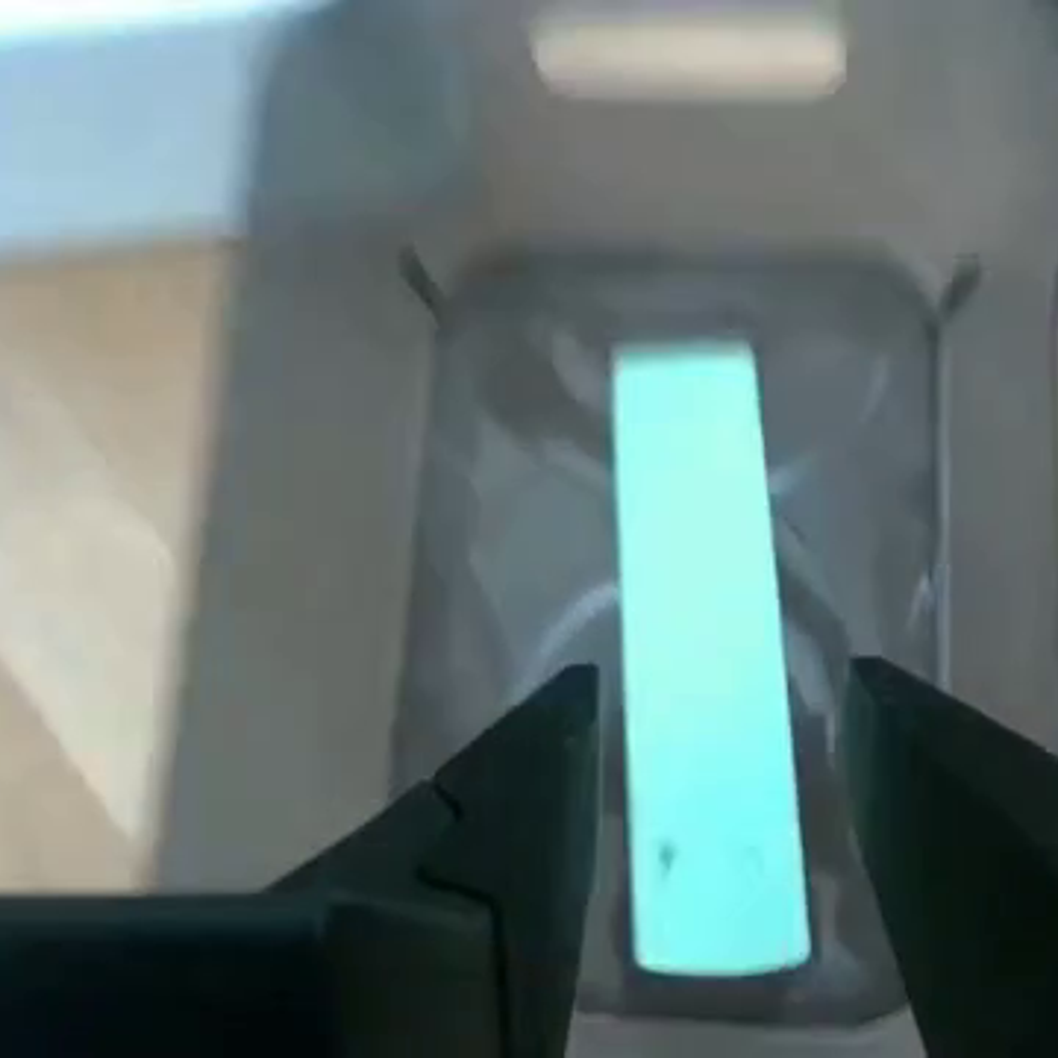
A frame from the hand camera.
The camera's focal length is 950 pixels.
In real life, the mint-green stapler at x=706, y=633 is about 0.115 m long.
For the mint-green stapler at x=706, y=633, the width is 0.028 m.
